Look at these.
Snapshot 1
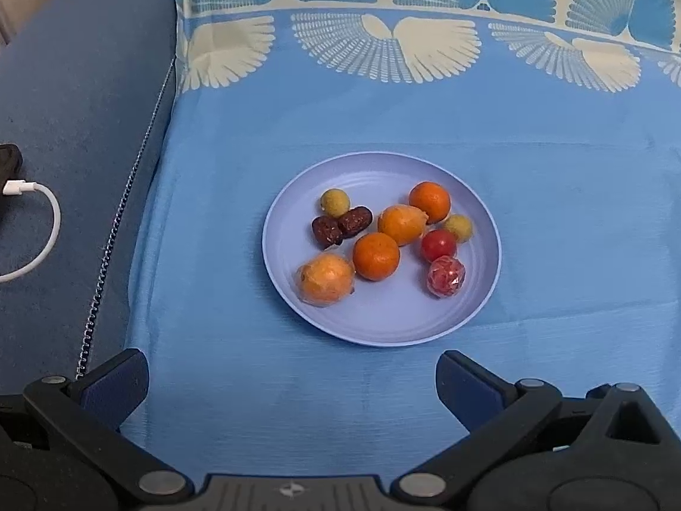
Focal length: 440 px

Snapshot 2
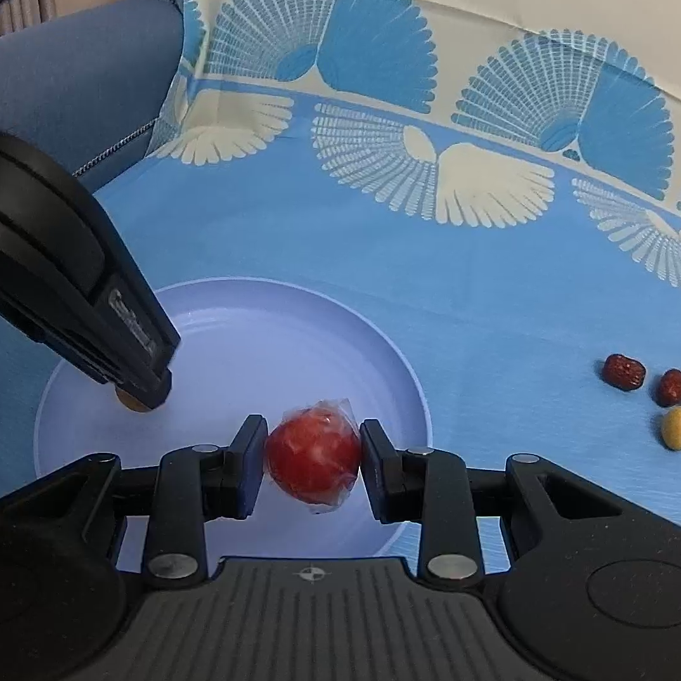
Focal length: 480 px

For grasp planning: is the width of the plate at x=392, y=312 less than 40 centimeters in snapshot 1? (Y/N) Y
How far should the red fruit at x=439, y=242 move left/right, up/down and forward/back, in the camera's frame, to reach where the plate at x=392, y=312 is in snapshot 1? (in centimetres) left 3.9, down 5.5, back 0.4
